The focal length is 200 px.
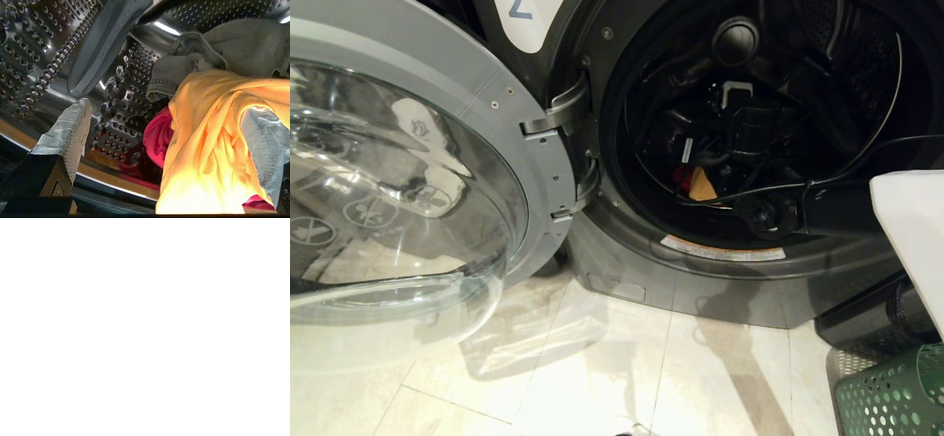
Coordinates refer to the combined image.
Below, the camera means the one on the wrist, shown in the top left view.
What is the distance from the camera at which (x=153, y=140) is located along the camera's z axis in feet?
0.876

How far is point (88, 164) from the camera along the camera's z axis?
0.708 ft

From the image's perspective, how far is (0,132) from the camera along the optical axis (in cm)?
15.9

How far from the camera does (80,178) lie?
0.203 m

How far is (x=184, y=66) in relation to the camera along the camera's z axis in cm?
37.1

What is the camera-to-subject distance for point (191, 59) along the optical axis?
0.384 metres

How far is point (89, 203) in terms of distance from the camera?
205mm

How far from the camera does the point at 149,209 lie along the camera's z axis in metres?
0.221

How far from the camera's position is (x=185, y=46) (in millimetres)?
445
